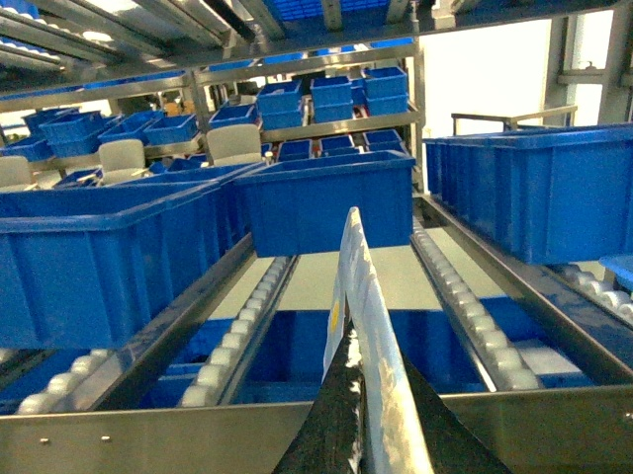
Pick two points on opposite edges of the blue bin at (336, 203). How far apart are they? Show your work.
Actual size: about 31.6 cm
Edge pixels: (249, 212), (411, 196)
Size in pixels = sqrt((411 - 249)^2 + (212 - 196)^2) = 163 px
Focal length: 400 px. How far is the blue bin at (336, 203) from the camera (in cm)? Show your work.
Distance = focal length * actual size / size in pixels = 400 * 31.6 / 163 = 77.5 cm
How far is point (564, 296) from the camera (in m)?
0.447
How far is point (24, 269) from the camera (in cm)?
46.6
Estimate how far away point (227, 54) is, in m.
1.003
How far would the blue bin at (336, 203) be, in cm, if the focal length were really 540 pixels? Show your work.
Distance = focal length * actual size / size in pixels = 540 * 31.6 / 163 = 104.7 cm
